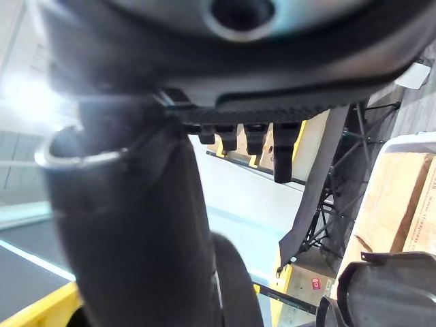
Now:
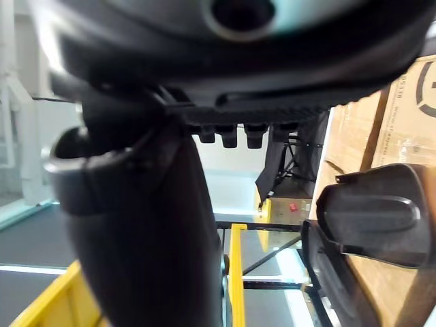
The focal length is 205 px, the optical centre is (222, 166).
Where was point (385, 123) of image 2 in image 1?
[419, 211]
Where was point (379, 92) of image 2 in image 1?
[415, 179]
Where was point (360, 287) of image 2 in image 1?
out of view
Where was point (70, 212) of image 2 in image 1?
on the gripper
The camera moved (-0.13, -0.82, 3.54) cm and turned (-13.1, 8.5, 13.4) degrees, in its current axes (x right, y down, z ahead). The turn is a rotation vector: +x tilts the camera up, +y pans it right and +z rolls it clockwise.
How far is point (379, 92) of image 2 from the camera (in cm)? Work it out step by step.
Match in image 1: (415, 179)
Lens distortion: small
Corrected for the turn = (415, 179) rotated by (13.1, -8.5, -13.4) degrees = (363, 95)
Parallax in x = 363 - 379 = -16 px
Pixels from centre = 363 - 222 = 141 px
Depth = (focal length * move right - pixels from centre * move ahead) / parallax = (205 * (-0.13) - 141 * 3.54) / (-16) = (-26.65 - 499.14) / (-16) = -525.79 / (-16) = 32.9 cm
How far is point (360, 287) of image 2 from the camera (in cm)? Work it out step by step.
Match in image 1: out of view, so can't triangulate
Depth by eye: about 34.6 cm
